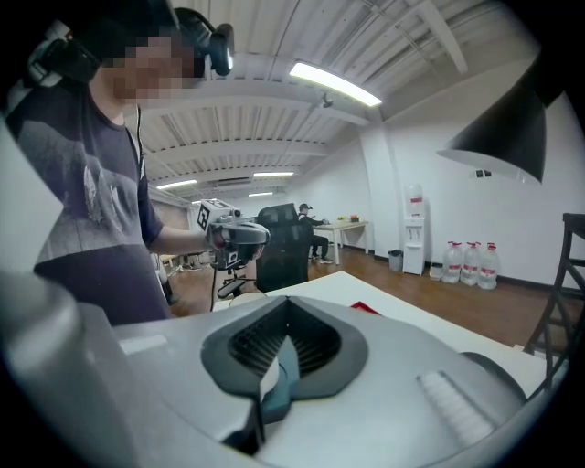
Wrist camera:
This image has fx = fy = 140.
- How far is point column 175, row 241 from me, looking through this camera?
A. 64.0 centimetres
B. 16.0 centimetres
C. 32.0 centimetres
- C
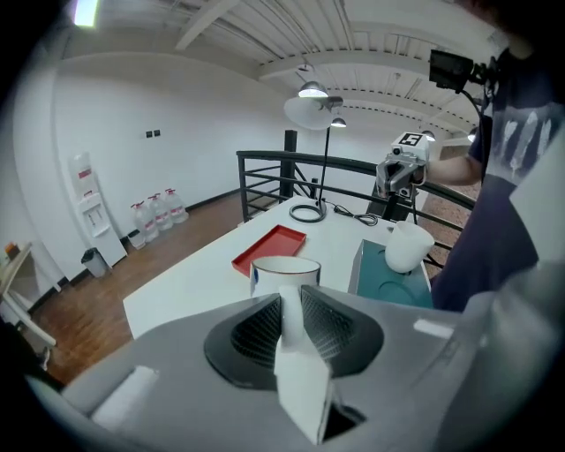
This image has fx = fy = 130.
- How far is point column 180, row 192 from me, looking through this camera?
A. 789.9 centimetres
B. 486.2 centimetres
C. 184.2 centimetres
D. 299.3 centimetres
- C
